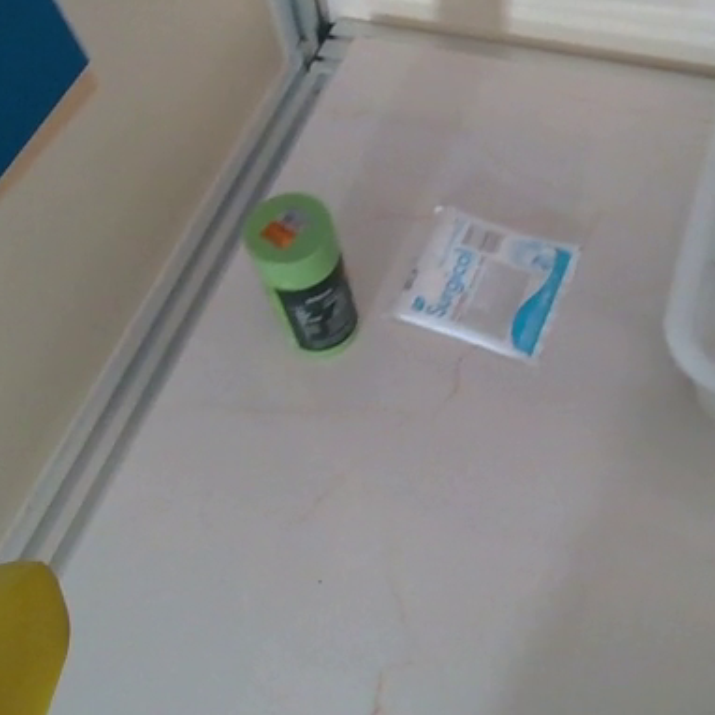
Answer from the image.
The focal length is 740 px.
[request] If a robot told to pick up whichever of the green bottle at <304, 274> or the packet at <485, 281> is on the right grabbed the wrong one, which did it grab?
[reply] the green bottle
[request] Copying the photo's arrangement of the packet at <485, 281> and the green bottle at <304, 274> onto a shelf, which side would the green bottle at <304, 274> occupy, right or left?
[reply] left
